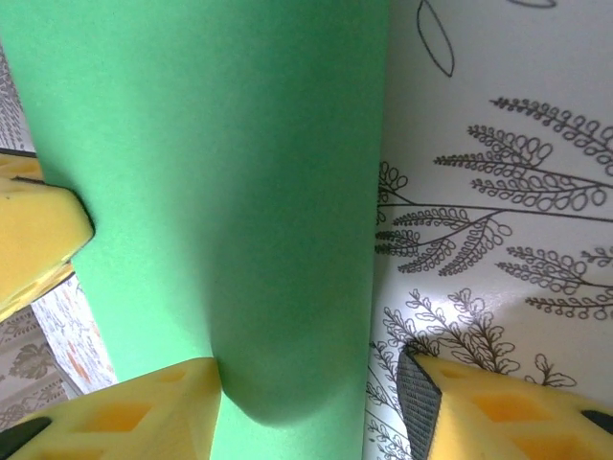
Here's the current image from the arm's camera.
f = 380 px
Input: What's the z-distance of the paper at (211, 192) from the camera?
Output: 78mm
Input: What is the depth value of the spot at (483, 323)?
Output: 74mm
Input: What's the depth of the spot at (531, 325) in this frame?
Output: 68mm
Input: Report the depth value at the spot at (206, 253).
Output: 86mm
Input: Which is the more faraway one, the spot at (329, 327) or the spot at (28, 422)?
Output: the spot at (329, 327)
